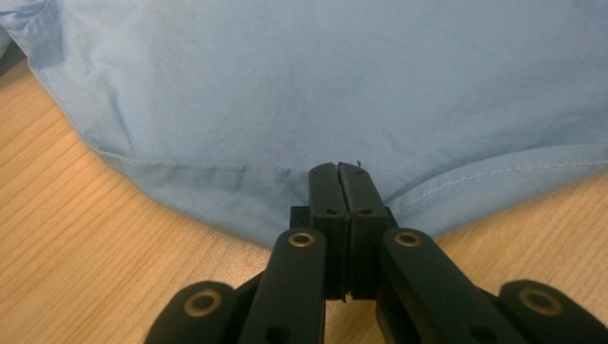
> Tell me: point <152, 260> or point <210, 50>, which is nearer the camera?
The nearer one is point <152, 260>.
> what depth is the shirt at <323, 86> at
Approximately 5 in.
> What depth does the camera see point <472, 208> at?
Estimated at 4 in.
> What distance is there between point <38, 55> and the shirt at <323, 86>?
Straight line: 6 in.
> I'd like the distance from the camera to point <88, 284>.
About 5 in.
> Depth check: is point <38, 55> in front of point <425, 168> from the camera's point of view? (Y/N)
N.
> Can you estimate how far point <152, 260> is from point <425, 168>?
Around 4 in.
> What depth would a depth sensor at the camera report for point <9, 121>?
6 in from the camera.
